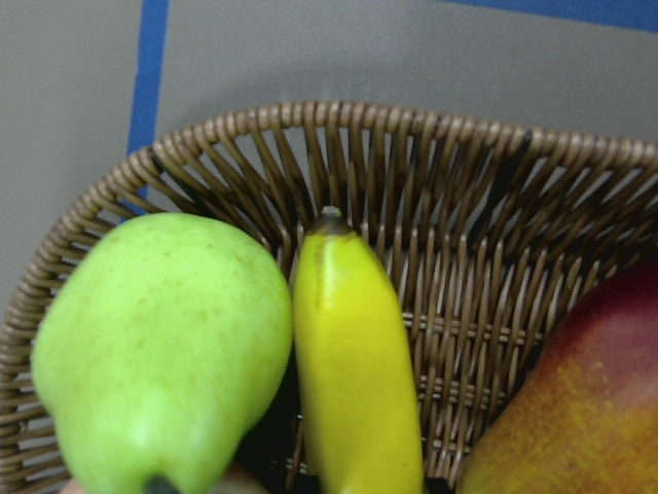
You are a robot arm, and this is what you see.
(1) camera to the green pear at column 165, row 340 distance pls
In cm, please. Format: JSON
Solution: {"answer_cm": 11.2}
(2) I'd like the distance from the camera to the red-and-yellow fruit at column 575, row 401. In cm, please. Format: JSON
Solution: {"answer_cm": 12.0}
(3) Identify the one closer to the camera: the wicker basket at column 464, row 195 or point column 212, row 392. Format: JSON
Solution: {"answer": "point column 212, row 392"}
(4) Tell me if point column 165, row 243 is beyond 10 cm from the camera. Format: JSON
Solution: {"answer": true}
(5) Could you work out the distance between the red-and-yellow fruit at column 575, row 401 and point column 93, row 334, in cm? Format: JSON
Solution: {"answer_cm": 12.1}
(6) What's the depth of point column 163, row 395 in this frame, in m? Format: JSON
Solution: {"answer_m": 0.106}
